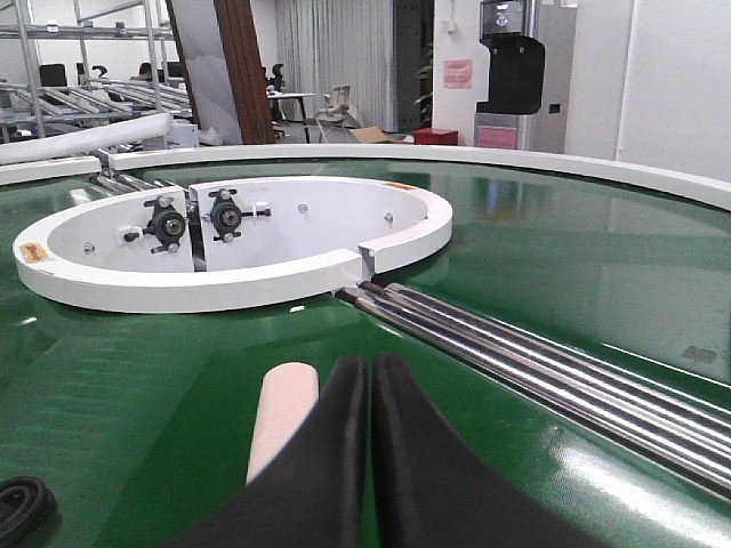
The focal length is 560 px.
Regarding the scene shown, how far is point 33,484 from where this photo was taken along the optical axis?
34.2cm

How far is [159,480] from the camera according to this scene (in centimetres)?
37.5

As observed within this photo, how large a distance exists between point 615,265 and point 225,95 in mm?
1694

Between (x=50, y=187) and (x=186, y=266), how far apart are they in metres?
0.459

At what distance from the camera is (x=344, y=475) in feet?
0.243

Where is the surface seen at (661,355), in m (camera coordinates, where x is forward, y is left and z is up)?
(0.520, -0.271, -0.093)

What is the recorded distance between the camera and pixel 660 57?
311.3 cm

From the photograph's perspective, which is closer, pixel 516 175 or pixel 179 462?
pixel 179 462

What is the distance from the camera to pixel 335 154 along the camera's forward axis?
1736 mm

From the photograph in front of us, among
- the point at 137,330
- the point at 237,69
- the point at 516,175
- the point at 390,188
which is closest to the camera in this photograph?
the point at 137,330

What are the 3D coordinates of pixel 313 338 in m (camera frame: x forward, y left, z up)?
(0.562, 0.051, -0.084)

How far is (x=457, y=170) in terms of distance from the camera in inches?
57.21

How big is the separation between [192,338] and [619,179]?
1.019m

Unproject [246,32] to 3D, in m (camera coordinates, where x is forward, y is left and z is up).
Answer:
(1.971, 0.413, 0.770)

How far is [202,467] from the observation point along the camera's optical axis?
0.385m

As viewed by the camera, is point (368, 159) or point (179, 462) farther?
point (368, 159)

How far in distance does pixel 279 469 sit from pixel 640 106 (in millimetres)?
3661

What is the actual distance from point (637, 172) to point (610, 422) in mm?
922

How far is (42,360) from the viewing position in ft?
1.732

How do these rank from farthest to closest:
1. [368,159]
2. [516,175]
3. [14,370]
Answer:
1. [368,159]
2. [516,175]
3. [14,370]

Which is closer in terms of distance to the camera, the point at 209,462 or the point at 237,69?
the point at 209,462

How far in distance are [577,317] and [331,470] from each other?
1.887 ft

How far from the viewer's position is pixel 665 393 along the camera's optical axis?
0.458 m
